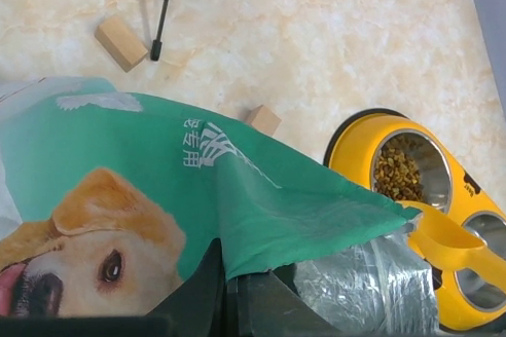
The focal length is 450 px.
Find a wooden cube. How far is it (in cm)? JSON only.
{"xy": [113, 34], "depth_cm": 44.9}
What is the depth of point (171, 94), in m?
0.494
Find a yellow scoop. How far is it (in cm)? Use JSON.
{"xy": [453, 250], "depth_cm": 47.6}
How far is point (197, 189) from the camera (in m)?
0.174
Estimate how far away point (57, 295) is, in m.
0.196
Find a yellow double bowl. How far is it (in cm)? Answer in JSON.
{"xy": [473, 302], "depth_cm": 61.8}
